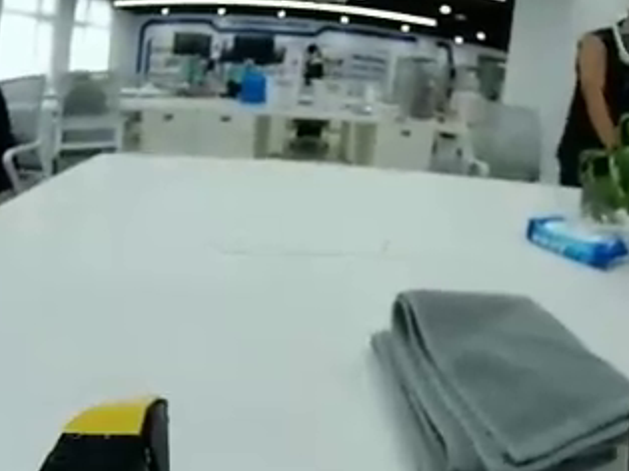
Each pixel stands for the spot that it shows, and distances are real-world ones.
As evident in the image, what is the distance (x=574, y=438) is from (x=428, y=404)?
99 mm

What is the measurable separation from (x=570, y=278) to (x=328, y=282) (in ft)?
1.141

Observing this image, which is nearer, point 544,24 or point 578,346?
point 578,346

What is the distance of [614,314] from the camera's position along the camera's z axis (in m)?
0.420

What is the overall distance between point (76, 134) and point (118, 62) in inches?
150.74

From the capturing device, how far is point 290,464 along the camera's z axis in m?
0.235

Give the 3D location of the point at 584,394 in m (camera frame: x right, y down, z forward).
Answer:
(0.177, 0.110, 0.229)

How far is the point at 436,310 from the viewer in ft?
1.040

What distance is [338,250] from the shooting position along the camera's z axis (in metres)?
0.569

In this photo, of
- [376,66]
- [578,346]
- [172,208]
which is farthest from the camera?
[376,66]

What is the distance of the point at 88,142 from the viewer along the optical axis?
2.363m

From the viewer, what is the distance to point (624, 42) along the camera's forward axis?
123.6 centimetres

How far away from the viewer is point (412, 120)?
2.795 metres

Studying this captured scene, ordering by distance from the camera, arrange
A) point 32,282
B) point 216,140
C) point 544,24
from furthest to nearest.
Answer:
point 544,24 > point 216,140 > point 32,282

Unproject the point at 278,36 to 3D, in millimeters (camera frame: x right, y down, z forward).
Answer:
(-566, -2642, 5258)

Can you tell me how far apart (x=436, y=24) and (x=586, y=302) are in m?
5.698

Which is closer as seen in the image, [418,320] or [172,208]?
[418,320]

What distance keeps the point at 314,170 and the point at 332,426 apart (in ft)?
2.723

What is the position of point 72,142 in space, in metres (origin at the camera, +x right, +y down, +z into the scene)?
(-1.547, -0.561, 2.314)

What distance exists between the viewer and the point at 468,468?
0.199m

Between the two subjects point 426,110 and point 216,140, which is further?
point 426,110

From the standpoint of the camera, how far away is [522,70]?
11.694 feet

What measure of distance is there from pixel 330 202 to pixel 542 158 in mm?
2182
